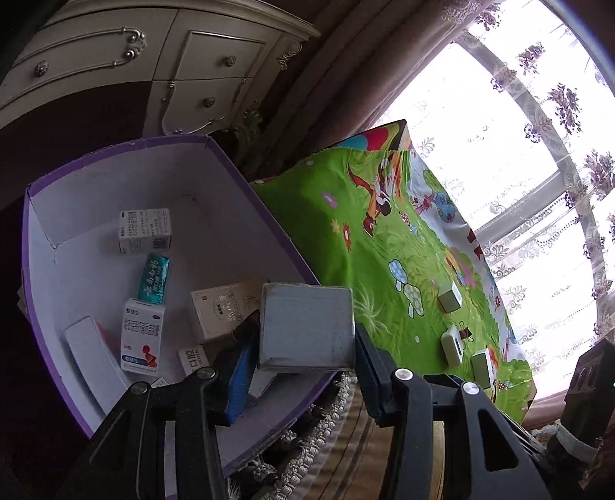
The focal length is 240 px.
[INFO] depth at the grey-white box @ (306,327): 10 cm
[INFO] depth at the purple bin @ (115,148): 17 cm
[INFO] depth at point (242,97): 49 cm
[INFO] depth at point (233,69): 37 cm
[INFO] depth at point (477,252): 62 cm
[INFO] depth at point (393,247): 37 cm
